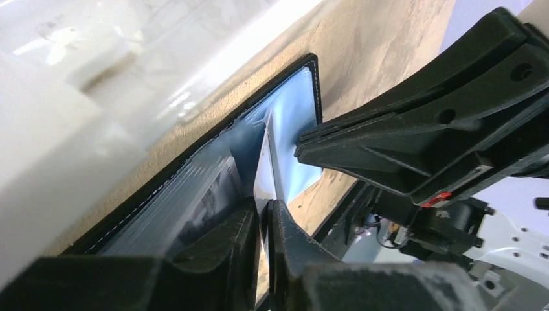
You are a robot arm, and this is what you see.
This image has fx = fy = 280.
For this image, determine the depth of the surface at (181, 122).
11.1 cm

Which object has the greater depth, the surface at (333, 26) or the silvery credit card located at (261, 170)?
the surface at (333, 26)

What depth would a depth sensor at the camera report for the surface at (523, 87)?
11.9 cm

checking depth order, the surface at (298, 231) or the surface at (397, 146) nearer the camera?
the surface at (298, 231)

